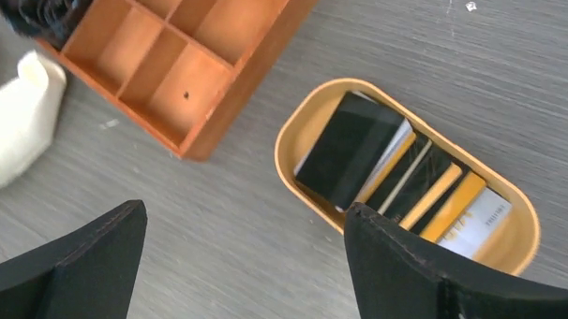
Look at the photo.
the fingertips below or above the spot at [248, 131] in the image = Below.
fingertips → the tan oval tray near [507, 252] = 238mm.
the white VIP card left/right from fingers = 162mm to the right.
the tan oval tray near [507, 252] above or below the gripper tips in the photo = Below.
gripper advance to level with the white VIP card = 65mm.
